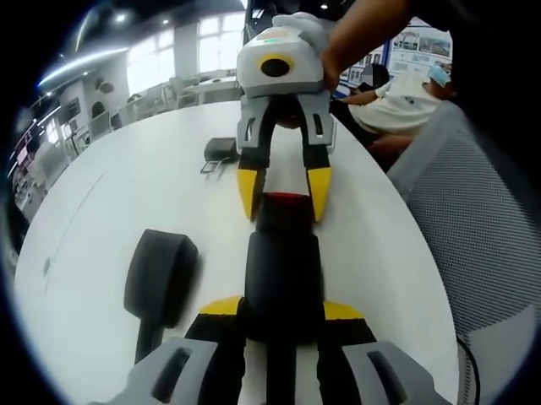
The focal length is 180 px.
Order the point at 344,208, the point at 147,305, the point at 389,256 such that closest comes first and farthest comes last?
the point at 147,305
the point at 389,256
the point at 344,208

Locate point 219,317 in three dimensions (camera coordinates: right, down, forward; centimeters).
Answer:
(-3.0, 5.3, 7.8)

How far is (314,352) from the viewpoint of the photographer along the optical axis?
99 millimetres

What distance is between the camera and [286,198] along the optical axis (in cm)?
16.4

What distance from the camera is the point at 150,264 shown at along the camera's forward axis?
0.11 meters

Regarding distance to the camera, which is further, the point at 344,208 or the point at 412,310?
the point at 344,208

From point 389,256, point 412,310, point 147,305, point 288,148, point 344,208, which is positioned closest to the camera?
point 147,305

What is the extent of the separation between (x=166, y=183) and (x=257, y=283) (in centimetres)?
20.8

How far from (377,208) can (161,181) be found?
30.0 cm

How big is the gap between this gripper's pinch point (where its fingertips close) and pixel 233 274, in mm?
48

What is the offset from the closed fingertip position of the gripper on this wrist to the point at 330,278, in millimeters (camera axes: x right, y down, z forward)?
(41, -5, 25)

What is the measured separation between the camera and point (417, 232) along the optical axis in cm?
17.6

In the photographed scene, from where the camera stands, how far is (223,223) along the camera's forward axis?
17.6 centimetres

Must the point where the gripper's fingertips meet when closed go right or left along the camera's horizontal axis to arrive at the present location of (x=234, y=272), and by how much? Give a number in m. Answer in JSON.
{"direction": "left", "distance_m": 0.040}

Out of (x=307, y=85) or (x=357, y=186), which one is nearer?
(x=307, y=85)

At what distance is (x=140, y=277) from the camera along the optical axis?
102 millimetres

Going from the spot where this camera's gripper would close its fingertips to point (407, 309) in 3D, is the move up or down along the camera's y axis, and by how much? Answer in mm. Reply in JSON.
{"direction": "down", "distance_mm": 27}

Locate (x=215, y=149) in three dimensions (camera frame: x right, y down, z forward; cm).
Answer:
(-8.9, -9.6, 23.5)

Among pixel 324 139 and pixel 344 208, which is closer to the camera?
pixel 324 139

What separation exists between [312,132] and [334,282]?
0.450ft

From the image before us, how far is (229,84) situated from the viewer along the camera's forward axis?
4.622 feet

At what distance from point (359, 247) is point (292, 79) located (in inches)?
6.79

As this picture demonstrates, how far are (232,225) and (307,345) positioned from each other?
0.13 metres

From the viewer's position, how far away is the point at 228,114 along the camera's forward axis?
16.99 inches

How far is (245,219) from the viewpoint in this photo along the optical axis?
180mm

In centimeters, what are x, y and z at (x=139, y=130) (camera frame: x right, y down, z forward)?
(-47.8, -29.5, 42.3)

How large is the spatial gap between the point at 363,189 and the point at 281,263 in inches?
6.85
